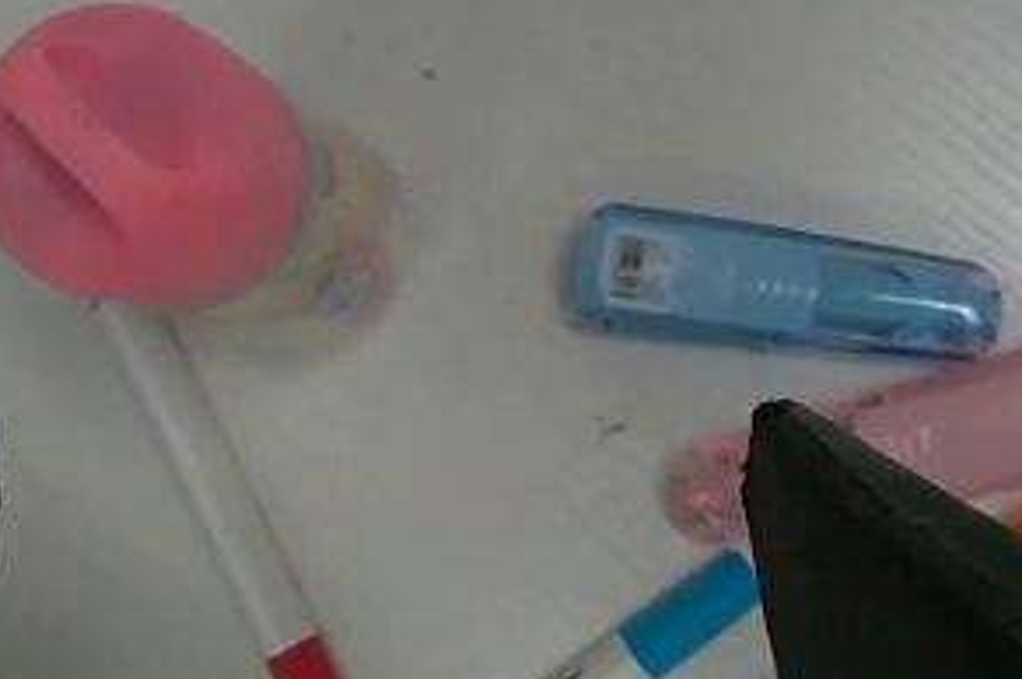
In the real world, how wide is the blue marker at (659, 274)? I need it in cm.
2.3
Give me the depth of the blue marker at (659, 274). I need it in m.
0.284
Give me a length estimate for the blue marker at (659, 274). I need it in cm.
8.4
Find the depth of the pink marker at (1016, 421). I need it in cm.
26.9
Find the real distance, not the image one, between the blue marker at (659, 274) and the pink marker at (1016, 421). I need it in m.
0.075
